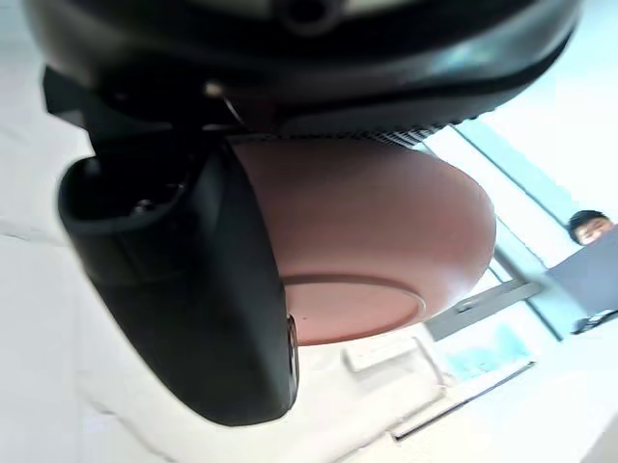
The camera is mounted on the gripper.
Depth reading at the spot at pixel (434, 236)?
94 millimetres
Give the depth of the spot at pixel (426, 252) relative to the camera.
96 millimetres
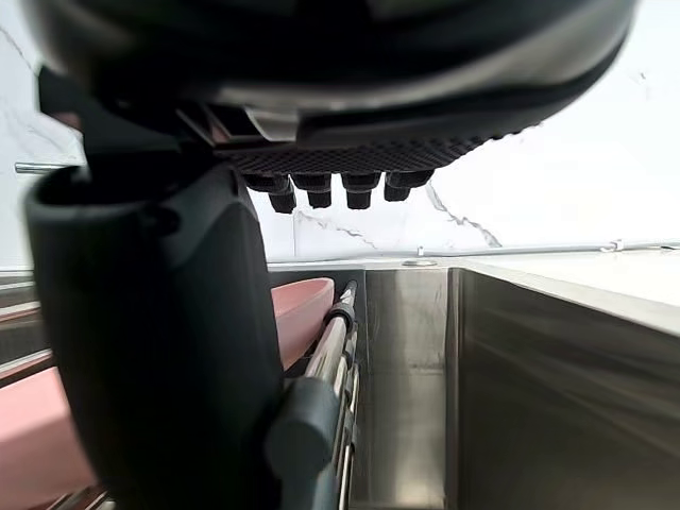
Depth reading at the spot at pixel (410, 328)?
256 millimetres
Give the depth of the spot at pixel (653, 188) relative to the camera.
349 millimetres
